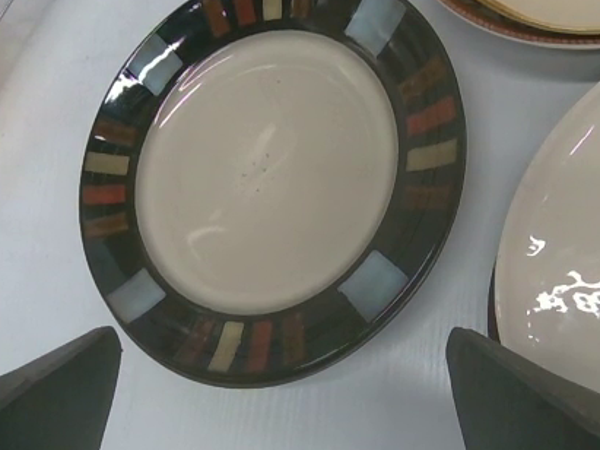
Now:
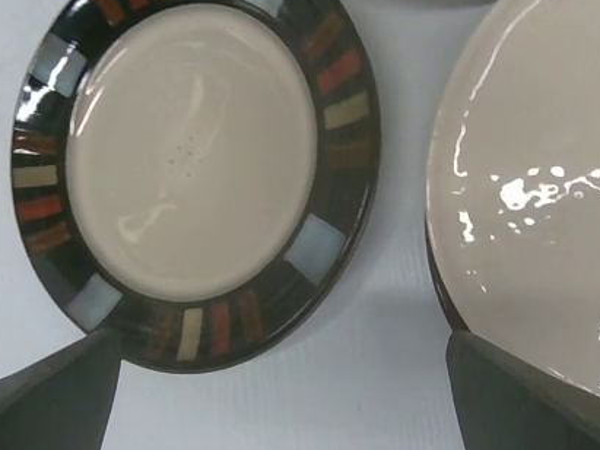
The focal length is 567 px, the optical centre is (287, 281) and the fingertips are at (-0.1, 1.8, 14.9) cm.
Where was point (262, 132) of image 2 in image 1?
[341, 162]
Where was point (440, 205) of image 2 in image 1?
[511, 262]
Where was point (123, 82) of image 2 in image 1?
[213, 90]
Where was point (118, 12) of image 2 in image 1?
[224, 25]
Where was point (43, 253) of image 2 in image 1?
[98, 238]
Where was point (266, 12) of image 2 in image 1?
[368, 50]
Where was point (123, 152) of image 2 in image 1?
[197, 157]
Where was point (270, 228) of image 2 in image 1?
[330, 257]
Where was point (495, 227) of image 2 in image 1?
[564, 298]
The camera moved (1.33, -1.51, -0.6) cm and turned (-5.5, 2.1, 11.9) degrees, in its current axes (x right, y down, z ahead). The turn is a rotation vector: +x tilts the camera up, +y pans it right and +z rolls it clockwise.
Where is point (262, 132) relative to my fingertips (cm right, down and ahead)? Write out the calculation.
In image 1: (341, 162)
Lens distortion: small
Without the rotation = (341, 162) rotated by (5.5, -2.1, -11.9) degrees = (289, 98)
Parallax in y = 98 - 132 = -34 px
Pixels from centre = 98 - 281 = -183 px
Depth = (focal length * move down - pixels from centre * move ahead) / parallax = (567 * (-1.51) - (-183) * (-0.6)) / (-34) = (-856.17 - 109.8) / (-34) = -965.97 / (-34) = 28.4 cm
Right of the camera = (x - centre x) * depth / focal length = (262 - 287) * 28.4 / 567 = -1.3 cm
Down from the camera = (y - centre y) * depth / focal length = (132 - 281) * 28.4 / 567 = -7.5 cm
From the fingertips = (right, down, depth) - fingertips = (-1.3, -7.5, 28.4) - (-0.1, 1.8, 14.9) = (-1.2, -9.3, 13.5) cm
Would the fingertips close on that exact spot? no
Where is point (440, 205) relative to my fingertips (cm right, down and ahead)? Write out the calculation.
In image 1: (511, 262)
Lens distortion: small
Without the rotation = (511, 262) rotated by (5.5, -2.1, -11.9) degrees = (476, 164)
Parallax in y = 164 - 205 = -41 px
Pixels from centre = 164 - 281 = -117 px
Depth = (focal length * move down - pixels from centre * move ahead) / parallax = (567 * (-1.51) - (-117) * (-0.6)) / (-41) = (-856.17 - 70.2) / (-41) = -926.37 / (-41) = 22.6 cm
Right of the camera = (x - centre x) * depth / focal length = (440 - 287) * 22.6 / 567 = 6.1 cm
Down from the camera = (y - centre y) * depth / focal length = (205 - 281) * 22.6 / 567 = -3.0 cm
From the fingertips = (right, down, depth) - fingertips = (6.1, -3.0, 22.6) - (-0.1, 1.8, 14.9) = (6.2, -4.8, 7.7) cm
Would the fingertips close on that exact spot? no
